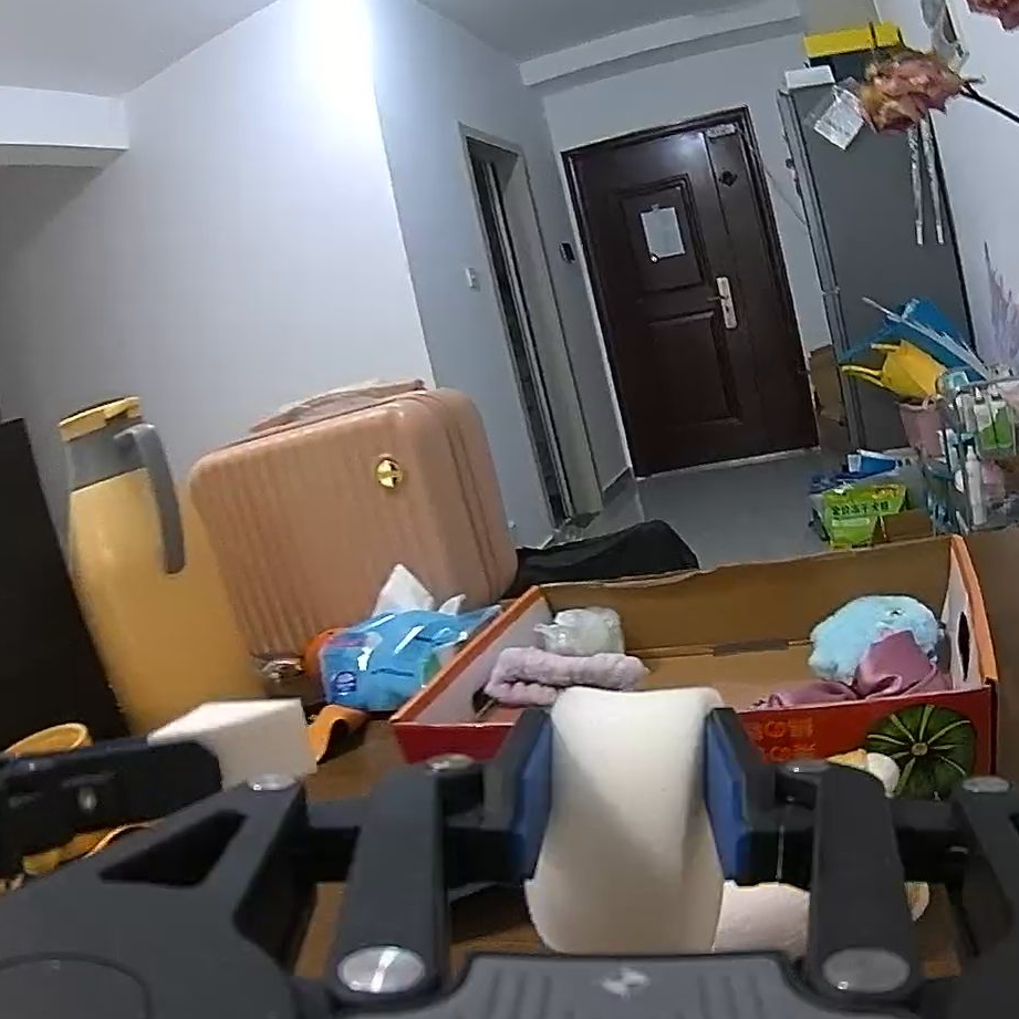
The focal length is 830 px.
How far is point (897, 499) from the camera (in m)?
2.803
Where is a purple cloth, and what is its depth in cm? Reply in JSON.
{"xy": [893, 667], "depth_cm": 42.6}
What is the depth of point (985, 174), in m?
2.066
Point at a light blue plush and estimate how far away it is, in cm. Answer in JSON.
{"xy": [862, 613], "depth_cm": 53.7}
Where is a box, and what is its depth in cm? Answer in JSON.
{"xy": [734, 627], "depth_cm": 61.5}
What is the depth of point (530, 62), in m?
4.309
